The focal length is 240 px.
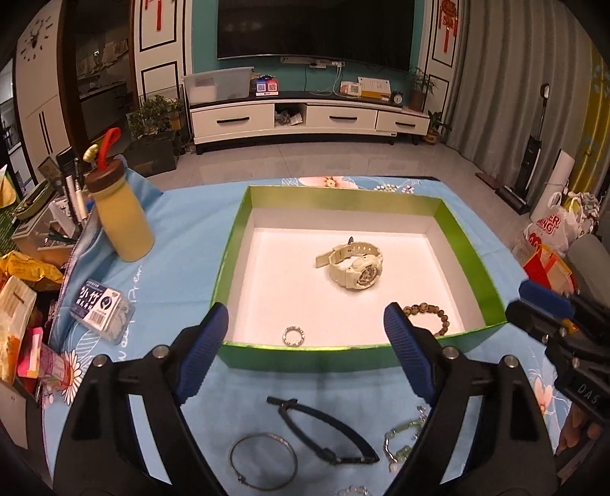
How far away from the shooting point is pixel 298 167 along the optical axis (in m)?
1.45

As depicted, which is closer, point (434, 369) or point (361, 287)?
point (434, 369)

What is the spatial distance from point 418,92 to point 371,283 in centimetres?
233.1

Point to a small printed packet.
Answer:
(101,307)

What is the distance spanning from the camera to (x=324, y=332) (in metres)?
0.23

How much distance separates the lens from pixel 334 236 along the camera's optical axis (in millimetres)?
330

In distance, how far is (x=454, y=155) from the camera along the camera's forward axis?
2015 millimetres

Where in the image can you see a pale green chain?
[400, 439]

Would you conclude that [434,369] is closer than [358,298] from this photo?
Yes

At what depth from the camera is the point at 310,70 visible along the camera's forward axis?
1.57m

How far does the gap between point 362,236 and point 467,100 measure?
2.61 meters

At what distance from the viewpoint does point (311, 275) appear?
280mm

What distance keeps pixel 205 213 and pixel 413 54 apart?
7.955 ft

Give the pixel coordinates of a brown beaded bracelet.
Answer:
(431, 311)

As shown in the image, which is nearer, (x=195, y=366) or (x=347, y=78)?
(x=195, y=366)

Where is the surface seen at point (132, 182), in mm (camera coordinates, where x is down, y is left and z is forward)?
(-99, 290, 308)

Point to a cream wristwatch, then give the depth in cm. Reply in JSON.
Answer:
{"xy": [355, 267], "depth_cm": 24.7}

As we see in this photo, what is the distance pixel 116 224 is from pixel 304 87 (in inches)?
76.20

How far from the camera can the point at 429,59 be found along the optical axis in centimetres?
155.5

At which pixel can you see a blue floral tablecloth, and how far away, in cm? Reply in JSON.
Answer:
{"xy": [183, 267], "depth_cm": 27.8}

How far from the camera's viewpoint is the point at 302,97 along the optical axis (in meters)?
1.47

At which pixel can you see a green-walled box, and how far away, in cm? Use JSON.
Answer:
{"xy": [466, 246], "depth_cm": 23.9}

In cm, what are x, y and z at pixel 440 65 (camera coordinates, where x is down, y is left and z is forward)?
(-182.6, -140.4, 160.3)
